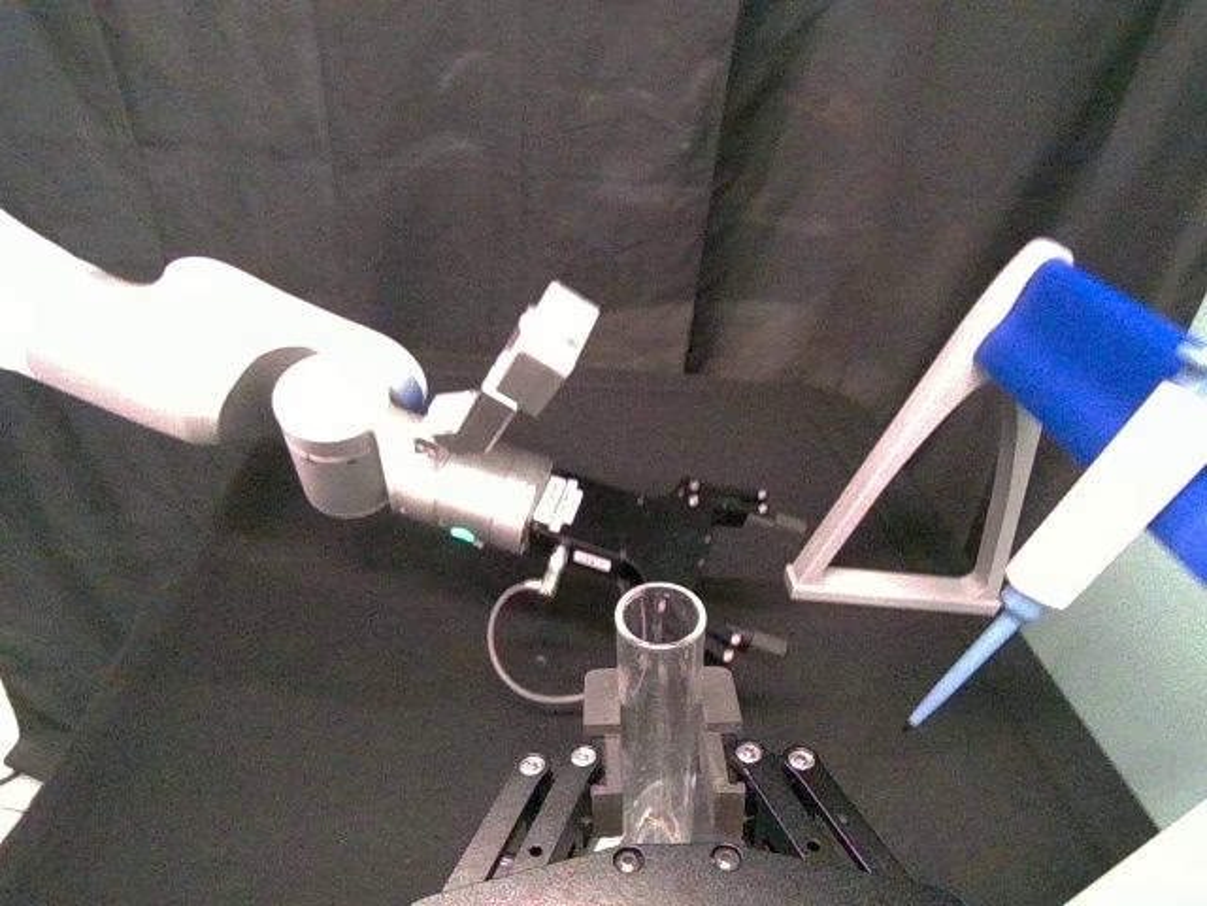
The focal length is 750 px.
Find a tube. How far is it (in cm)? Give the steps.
Pixel: (661, 618)
Edges: (621, 713), (700, 713)
Size in the image = 700 - 621 = 79 px
Real size ≈ 1.5 cm
Depth = focal length × real size / size in the image = 750 × 1.5 / 79 = 14.2 cm
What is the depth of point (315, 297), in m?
0.82
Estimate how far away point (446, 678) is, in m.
0.45
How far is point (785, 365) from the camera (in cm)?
86.2
